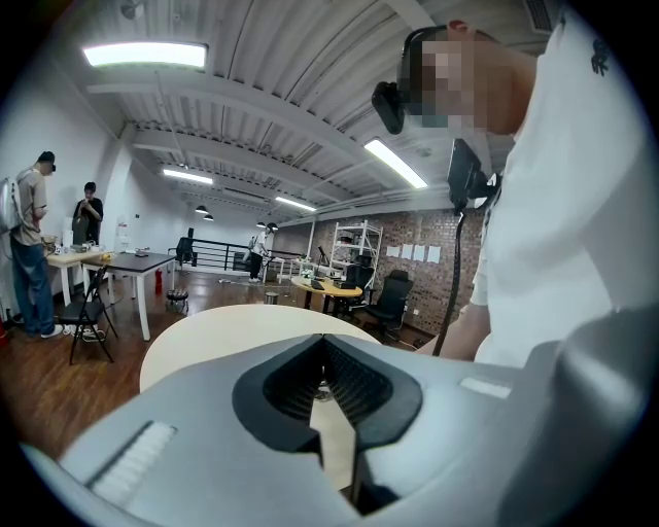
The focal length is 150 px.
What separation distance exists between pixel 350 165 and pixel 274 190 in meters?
2.106

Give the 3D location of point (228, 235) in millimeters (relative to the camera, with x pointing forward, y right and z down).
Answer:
(3616, -2548, -720)

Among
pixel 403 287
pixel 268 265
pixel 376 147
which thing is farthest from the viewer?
pixel 268 265

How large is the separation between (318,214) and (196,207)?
323.0 centimetres

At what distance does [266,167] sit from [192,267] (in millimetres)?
2989

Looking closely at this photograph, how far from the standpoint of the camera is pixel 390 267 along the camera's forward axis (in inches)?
96.38

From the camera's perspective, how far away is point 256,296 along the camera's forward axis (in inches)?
95.70

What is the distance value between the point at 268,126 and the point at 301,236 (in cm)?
261.2

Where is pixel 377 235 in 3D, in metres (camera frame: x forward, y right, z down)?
(2.738, 0.919, -0.507)

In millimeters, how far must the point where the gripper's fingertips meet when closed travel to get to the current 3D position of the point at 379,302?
2038

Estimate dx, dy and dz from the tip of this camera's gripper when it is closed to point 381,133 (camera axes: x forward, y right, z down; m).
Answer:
(1.216, 0.572, -1.434)

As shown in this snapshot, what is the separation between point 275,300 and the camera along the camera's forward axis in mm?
2077

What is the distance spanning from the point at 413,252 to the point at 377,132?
1668 mm

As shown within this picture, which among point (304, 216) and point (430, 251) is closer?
point (430, 251)

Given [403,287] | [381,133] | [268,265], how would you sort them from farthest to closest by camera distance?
[268,265], [403,287], [381,133]

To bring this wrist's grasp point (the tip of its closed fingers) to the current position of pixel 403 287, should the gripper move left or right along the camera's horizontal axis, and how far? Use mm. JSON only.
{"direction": "right", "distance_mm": 947}

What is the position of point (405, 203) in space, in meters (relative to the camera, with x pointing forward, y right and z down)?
(2.318, 1.288, -0.984)

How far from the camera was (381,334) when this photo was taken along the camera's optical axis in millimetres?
1843

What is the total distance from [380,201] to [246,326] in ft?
9.031

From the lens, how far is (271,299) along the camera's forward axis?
79.94 inches

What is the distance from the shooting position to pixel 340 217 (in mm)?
3527

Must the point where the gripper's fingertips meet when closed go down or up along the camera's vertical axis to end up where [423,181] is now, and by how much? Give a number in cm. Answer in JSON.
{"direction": "up", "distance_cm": 88.8}

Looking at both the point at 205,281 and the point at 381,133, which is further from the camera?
the point at 205,281

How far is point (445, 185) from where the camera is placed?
5.064 ft

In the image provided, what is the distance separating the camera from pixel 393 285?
6.269ft

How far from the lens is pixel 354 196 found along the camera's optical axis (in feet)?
10.505
